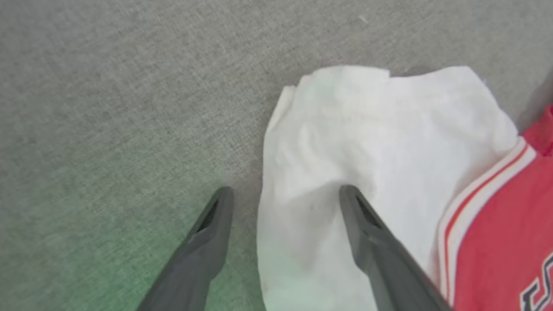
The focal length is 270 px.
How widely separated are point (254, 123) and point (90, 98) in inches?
2.53

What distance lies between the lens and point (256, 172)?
0.119m

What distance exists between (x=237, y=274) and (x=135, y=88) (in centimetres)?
8.9

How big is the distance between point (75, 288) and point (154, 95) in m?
0.082

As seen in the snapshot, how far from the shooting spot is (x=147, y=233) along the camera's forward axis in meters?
0.111

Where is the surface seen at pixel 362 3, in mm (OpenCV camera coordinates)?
(44, -78, 134)

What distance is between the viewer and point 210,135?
11.5cm

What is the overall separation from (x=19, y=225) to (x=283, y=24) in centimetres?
13.4

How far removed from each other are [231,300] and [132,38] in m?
0.118

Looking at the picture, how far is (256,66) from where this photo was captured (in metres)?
0.120

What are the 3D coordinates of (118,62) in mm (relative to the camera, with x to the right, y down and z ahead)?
(-62, -37, 107)

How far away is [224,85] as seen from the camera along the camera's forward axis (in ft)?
0.384

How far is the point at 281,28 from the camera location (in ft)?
0.404

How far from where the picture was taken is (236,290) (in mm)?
120

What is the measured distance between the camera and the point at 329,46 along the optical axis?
12.9 cm

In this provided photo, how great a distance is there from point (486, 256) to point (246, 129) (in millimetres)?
149

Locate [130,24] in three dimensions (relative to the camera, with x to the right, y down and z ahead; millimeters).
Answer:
(-58, -52, 107)

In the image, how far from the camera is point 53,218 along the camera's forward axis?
103 mm
